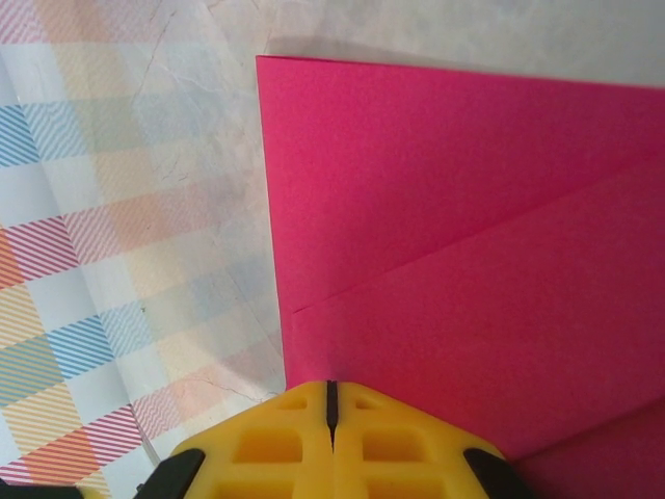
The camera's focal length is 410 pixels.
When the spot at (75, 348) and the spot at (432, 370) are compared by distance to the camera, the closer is the spot at (432, 370).
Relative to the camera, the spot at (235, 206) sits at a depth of 11 centimeters.
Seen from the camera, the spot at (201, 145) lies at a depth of 12 centimeters.
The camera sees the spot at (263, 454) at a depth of 7 centimeters.
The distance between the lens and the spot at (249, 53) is 8 centimeters.
